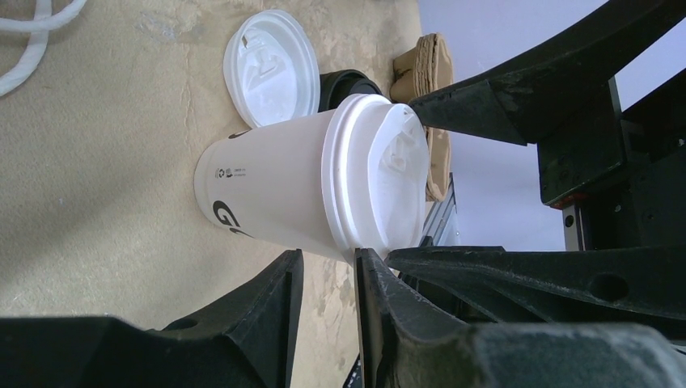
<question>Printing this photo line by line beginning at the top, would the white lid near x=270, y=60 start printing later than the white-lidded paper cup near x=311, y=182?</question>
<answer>No</answer>
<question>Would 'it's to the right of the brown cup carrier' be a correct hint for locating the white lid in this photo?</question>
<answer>No</answer>
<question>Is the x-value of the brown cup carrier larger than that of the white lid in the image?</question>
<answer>Yes</answer>
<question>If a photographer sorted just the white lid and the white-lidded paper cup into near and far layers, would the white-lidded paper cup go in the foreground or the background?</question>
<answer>The foreground</answer>
